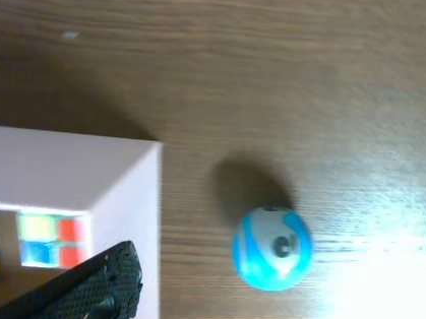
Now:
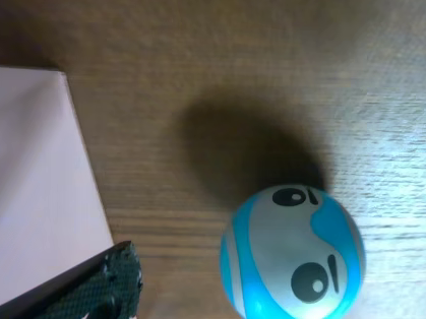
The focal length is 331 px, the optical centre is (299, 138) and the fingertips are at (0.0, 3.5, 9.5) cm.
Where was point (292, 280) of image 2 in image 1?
[270, 246]
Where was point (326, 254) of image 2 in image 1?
[290, 233]
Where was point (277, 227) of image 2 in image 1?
[264, 221]
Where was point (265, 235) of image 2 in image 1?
[258, 224]
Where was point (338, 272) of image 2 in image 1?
[296, 242]
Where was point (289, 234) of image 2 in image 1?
[270, 224]
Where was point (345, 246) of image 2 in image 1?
[300, 231]
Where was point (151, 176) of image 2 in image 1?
[192, 203]
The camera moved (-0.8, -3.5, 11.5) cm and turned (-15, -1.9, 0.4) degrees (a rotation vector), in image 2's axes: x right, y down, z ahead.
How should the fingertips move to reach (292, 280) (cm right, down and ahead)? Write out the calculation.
In image 1: (270, 246)
Lens distortion: small
Corrected for the turn = (270, 246) rotated by (15, 1.9, -0.4) degrees = (283, 156)
Disparity in y = 156 - 280 = -124 px
Pixels from centre = 156 - 138 = 18 px
Depth = (focal length * move down - pixels from centre * move ahead) / disparity = (331 * (-3.5) - 18 * 11.5) / (-124) = (-1158.5 - 207) / (-124) = -1365.5 / (-124) = 11.0 cm
Right of the camera = (x - centre x) * depth / focal length = (292 - 299) * 11.0 / 331 = -0.2 cm
Down from the camera = (y - centre y) * depth / focal length = (280 - 138) * 11.0 / 331 = 4.7 cm
From the fingertips = (right, down, depth) - fingertips = (-0.2, 4.7, 11.0) - (0.0, 3.5, 9.5) = (-0.2, 1.2, 1.5) cm
Between the fingers? maybe
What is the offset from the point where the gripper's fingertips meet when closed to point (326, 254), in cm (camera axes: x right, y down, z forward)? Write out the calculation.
In image 1: (290, 233)
Lens distortion: small
Corrected for the turn = (290, 233) rotated by (15, 1.9, -0.4) degrees = (302, 144)
Disparity in y = 144 - 254 = -110 px
Pixels from centre = 144 - 138 = 6 px
Depth = (focal length * move down - pixels from centre * move ahead) / disparity = (331 * (-3.5) - 6 * 11.5) / (-110) = (-1158.5 - 69) / (-110) = -1227.5 / (-110) = 11.2 cm
Right of the camera = (x - centre x) * depth / focal length = (326 - 299) * 11.2 / 331 = 0.9 cm
Down from the camera = (y - centre y) * depth / focal length = (254 - 138) * 11.2 / 331 = 3.9 cm
From the fingertips = (right, down, depth) - fingertips = (0.9, 3.9, 11.2) - (0.0, 3.5, 9.5) = (0.9, 0.4, 1.7) cm
Between the fingers? maybe
